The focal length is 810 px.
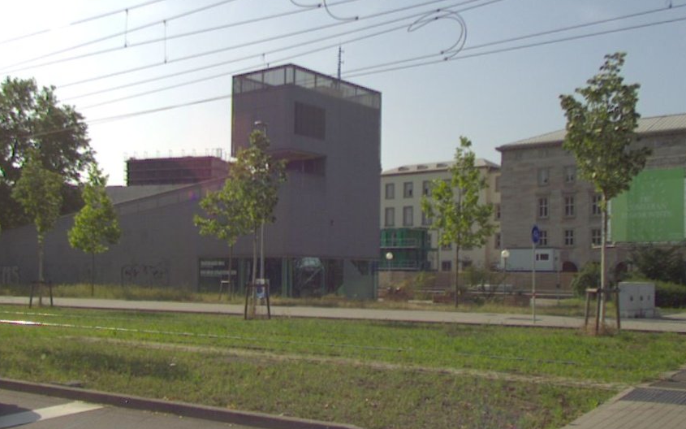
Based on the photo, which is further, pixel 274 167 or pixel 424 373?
pixel 274 167

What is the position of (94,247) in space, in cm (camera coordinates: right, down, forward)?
(-1540, 193, 4877)

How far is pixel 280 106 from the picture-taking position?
1859 inches

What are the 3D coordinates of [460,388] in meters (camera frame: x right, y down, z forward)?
(1.28, 1.88, 9.08)

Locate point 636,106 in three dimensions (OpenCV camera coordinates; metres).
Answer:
(6.63, -2.39, 19.53)

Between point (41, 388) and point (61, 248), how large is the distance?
53.5m

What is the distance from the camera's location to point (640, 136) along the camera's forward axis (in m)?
18.5

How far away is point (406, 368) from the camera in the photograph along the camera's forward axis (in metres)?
10.6

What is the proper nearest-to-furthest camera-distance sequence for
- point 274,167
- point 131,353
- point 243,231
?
point 131,353
point 274,167
point 243,231

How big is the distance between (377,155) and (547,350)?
4006cm

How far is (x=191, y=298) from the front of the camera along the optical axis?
42841 millimetres

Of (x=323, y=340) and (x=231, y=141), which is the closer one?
(x=323, y=340)

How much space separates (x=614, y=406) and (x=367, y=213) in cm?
4479

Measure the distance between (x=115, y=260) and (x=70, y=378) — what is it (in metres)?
47.6

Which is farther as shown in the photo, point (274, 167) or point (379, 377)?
point (274, 167)

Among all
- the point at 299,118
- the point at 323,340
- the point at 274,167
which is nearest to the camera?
the point at 323,340

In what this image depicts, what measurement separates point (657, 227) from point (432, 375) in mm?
44054

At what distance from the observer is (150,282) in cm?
5315

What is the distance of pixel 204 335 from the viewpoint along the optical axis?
670 inches

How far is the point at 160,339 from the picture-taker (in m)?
15.5

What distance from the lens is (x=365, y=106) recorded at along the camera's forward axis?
5326 centimetres

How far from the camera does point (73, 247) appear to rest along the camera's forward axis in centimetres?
4793

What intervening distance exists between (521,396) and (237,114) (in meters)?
42.2
